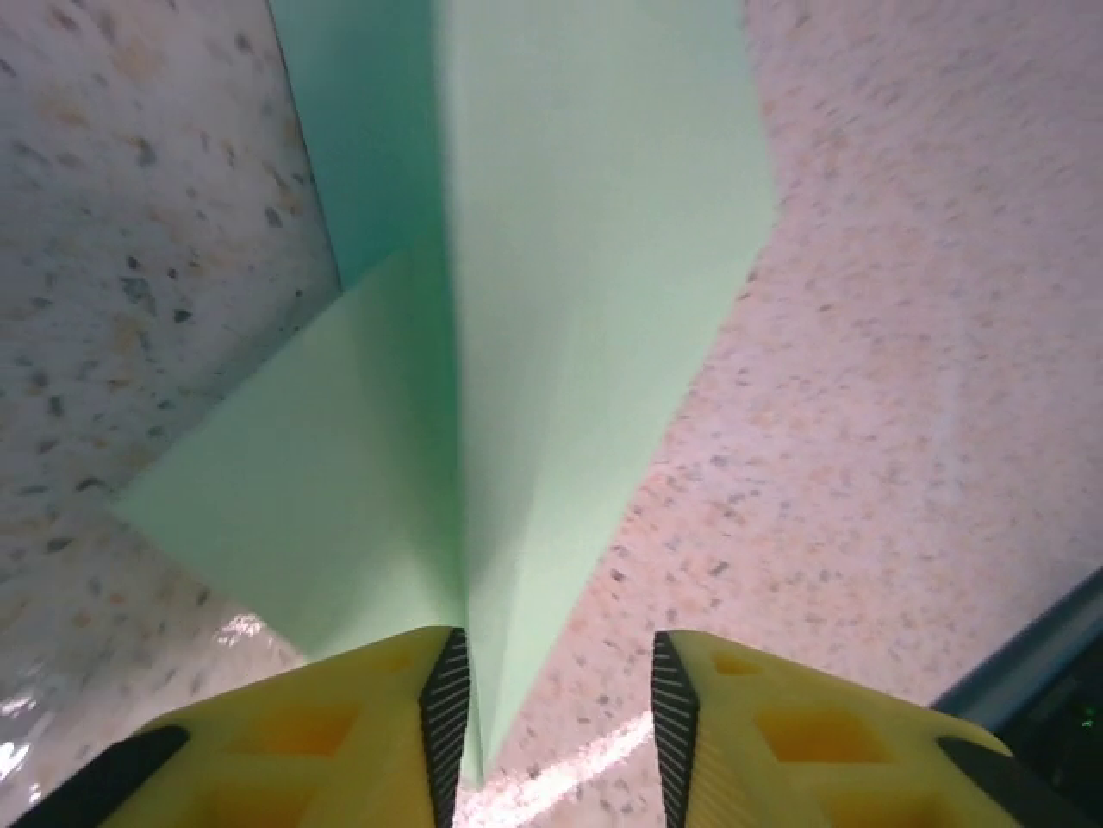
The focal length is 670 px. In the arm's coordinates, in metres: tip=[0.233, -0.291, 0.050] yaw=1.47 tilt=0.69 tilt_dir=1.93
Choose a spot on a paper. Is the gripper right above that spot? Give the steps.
Paper: at (435, 461)
Spot straight below the gripper: (439, 569)
Offset right in the picture: about 0.000 m
Offset up in the picture: about 0.020 m
Picture right, in the arm's axes = (cos(yaw), sin(yaw)) = (cos(1.47), sin(1.47)) = (0.101, 0.995)
Picture up, in the arm's axes = (-sin(yaw), cos(yaw)) = (-0.995, 0.101)
Move = offset right * picture right + offset up * picture up = 0.000 * (0.101, 0.995) + 0.020 * (-0.995, 0.101) = (-0.020, 0.002) m
New position = tip + move = (0.233, -0.291) + (-0.020, 0.002) = (0.213, -0.289) m
Distance to move = sqrt((-0.020)^2 + 0.002^2) = 0.02010 m
Lined up (within 0.02 m)? 0.02010 >= 0.02, so no
